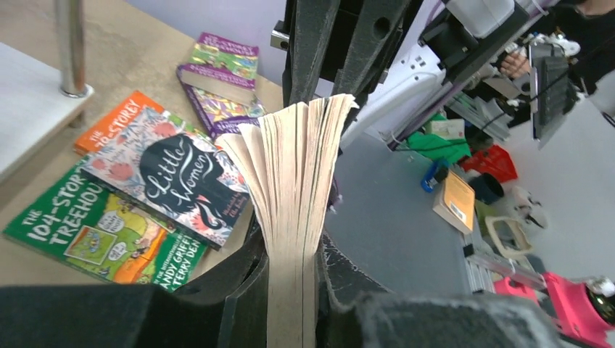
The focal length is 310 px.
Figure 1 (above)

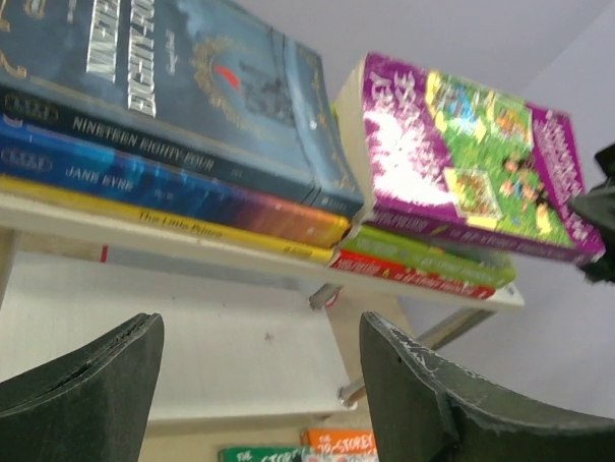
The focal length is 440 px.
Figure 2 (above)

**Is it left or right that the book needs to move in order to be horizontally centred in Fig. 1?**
right

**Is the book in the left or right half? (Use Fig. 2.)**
right

